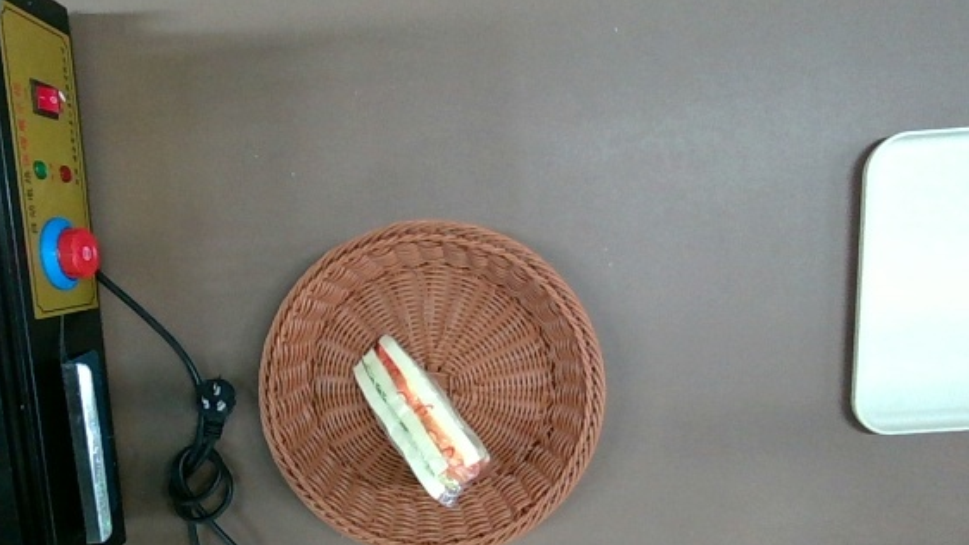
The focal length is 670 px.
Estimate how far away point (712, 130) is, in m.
0.573
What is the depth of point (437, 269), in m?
0.586
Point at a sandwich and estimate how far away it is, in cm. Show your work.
Location: (421, 421)
Edges: (392, 440), (445, 399)
Size in the image = √((445 - 392)² + (440 - 399)²) = 67 px
True size ≈ 5.5 cm
Distance from the camera = focal length × true size / size in the image = 670 × 5.5 / 67 = 55.0 cm
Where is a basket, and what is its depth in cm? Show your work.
Location: (538, 335)
Edges: (259, 388), (604, 388)
Size in the image = 604 - 259 = 345 px
True size ≈ 29.1 cm
Distance from the camera = focal length × true size / size in the image = 670 × 29.1 / 345 = 56.5 cm
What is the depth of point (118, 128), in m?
0.589
